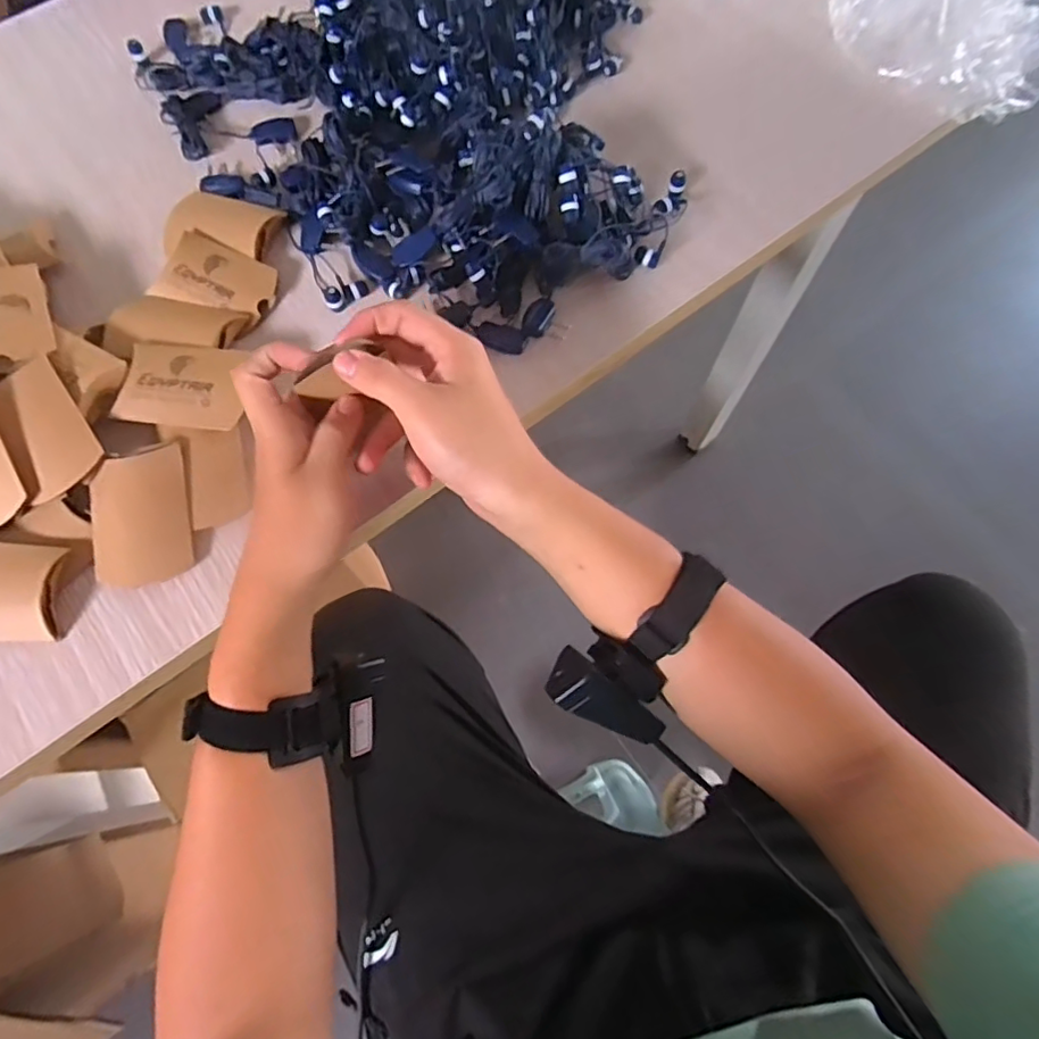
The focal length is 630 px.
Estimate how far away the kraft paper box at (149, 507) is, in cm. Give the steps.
Opposite edges: (142, 449), (142, 586)
Physical size ~ 8.5 cm
Size in pixels = 586 - 449 = 137 px
Depth = focal length * physical size / size in pixels = 630 * 8.5 / 137 = 39.1 cm
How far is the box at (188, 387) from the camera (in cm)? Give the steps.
Opposite edges: (114, 402), (243, 414)
Physical size ~ 8.3 cm
Size in pixels = sqrt((243 - 114)**2 + (414 - 402)**2) = 130 px
Depth = focal length * physical size / size in pixels = 630 * 8.3 / 130 = 40.2 cm
